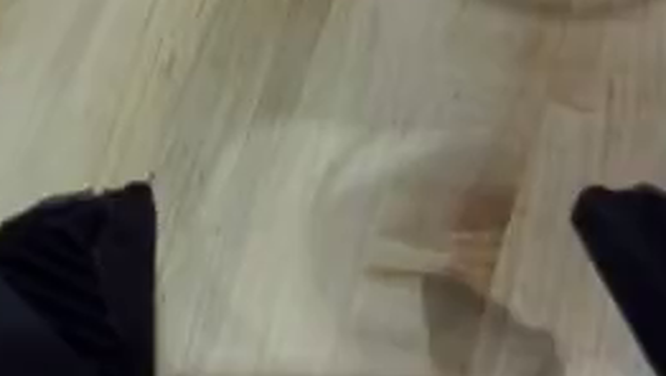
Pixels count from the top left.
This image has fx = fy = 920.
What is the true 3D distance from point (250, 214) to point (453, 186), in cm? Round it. about 8 cm
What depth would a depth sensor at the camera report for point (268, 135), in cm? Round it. about 38 cm
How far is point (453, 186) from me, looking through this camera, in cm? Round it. about 38 cm
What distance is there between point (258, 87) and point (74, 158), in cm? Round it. about 8 cm
